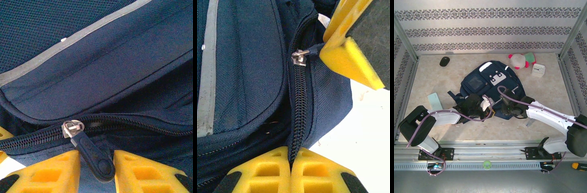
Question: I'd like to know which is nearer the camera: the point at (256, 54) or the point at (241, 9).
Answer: the point at (256, 54)

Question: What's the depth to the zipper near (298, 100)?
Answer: 89 millimeters

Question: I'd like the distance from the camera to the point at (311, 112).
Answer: 90 millimeters

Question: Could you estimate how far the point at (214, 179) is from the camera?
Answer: 87 millimeters

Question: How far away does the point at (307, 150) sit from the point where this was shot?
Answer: 85 millimeters

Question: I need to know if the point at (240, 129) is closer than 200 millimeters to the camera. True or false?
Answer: true

